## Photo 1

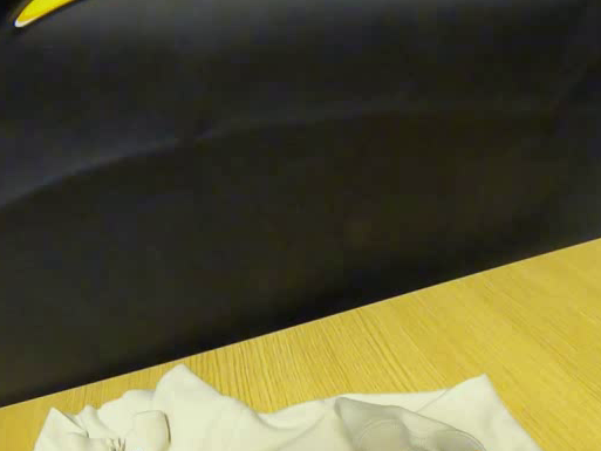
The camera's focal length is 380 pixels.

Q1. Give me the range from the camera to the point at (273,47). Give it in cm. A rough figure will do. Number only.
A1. 26

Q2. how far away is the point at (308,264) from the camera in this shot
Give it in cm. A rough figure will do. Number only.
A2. 33

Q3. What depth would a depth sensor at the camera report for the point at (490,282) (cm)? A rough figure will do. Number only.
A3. 31

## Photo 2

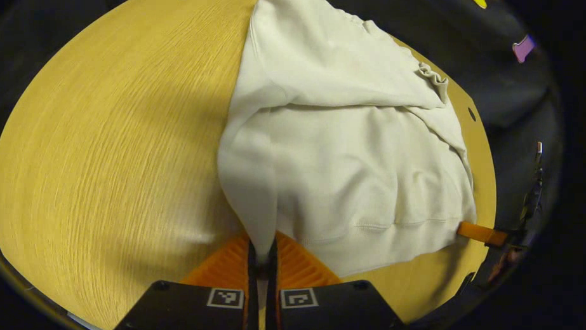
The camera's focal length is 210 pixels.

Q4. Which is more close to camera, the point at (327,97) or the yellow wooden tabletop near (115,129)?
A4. yellow wooden tabletop near (115,129)

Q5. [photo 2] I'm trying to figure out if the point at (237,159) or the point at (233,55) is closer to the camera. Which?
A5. point at (237,159)

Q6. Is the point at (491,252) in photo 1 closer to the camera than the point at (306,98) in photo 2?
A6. No

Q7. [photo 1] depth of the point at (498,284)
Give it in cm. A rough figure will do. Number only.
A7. 30

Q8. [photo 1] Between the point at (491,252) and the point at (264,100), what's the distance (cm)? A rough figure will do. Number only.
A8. 28

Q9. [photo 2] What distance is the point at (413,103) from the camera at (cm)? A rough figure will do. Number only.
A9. 26

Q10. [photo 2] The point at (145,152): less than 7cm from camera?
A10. No

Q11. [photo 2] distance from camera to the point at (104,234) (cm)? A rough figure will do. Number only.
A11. 11

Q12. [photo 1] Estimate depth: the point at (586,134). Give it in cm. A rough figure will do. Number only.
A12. 31

